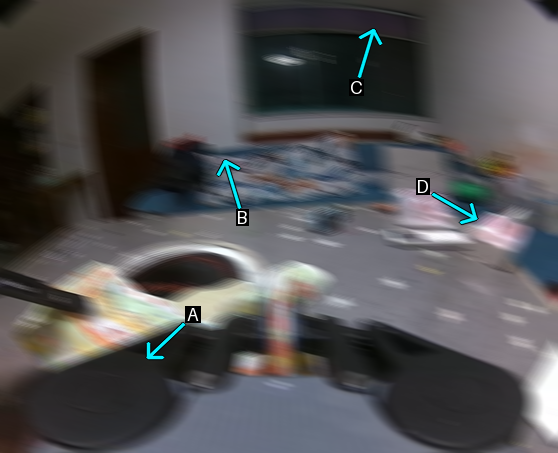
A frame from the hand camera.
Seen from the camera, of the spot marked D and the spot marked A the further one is the spot marked D.
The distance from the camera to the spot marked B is 200 cm.
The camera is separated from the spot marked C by 209 cm.
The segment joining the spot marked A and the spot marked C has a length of 340 cm.
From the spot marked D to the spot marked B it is 189 cm.
